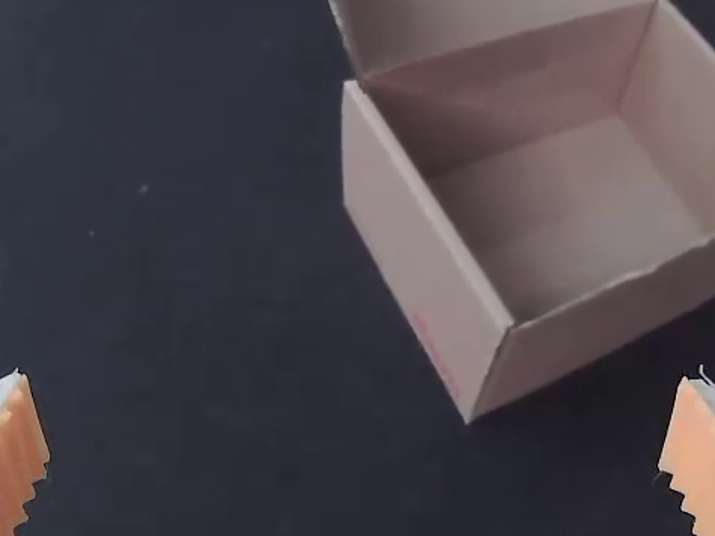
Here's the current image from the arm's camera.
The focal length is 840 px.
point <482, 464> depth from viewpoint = 343 millimeters
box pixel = <565, 210>
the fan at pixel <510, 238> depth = Not found
